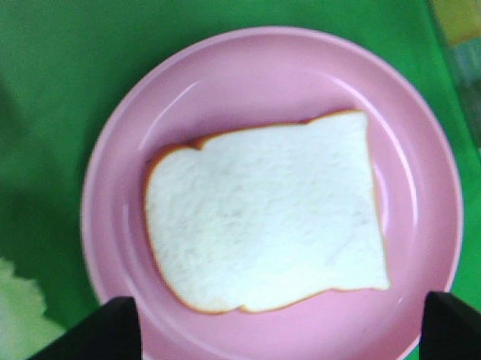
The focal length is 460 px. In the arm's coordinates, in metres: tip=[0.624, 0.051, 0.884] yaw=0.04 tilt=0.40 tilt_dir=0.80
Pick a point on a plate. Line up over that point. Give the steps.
Plate: pixel (121, 169)
Where the gripper would land: (204, 245)
Offset right in the image: about -0.039 m
Offset up in the image: about 0.039 m
Image right, in the arm's axes = (cos(yaw), sin(yaw)) = (cos(0.04), sin(0.04)) = (0.999, 0.040)
Image up, in the arm's axes = (-sin(yaw), cos(yaw)) = (-0.040, 0.999)
Move = offset right * image right + offset up * image up = -0.039 * (0.999, 0.040) + 0.039 * (-0.040, 0.999) = (-0.041, 0.037) m
New position = tip + move = (0.624, 0.051) + (-0.041, 0.037) = (0.583, 0.088) m
Length of the move = sqrt((-0.041)^2 + 0.037^2) = 0.055 m
Lined up before moving (within 0.02 m)? 0.055 >= 0.02, so no
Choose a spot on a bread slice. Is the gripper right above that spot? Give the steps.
Bread slice: pixel (267, 211)
Where the gripper would land: (204, 245)
Offset right in the image: about 0.033 m
Offset up in the image: about 0.018 m
Image right, in the arm's axes = (cos(yaw), sin(yaw)) = (cos(0.04), sin(0.04)) = (0.999, 0.040)
Image up, in the arm's axes = (-sin(yaw), cos(yaw)) = (-0.040, 0.999)
Move = offset right * image right + offset up * image up = 0.033 * (0.999, 0.040) + 0.018 * (-0.040, 0.999) = (0.032, 0.019) m
New position = tip + move = (0.624, 0.051) + (0.032, 0.019) = (0.656, 0.070) m
Length of the move = sqrt(0.032^2 + 0.019^2) = 0.037 m
Lined up (within 0.02 m)? 0.037 >= 0.02, so no
